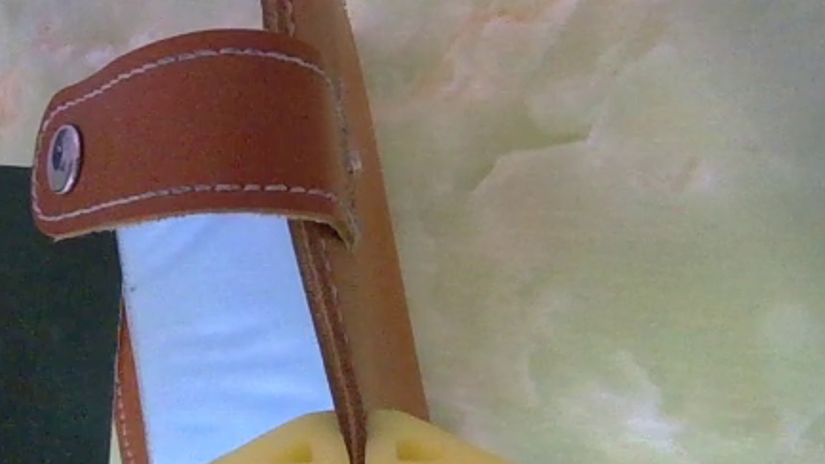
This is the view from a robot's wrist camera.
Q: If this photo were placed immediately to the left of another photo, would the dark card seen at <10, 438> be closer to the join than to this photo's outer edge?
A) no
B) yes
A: A
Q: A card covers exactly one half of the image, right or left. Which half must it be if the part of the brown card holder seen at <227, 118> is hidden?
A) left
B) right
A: A
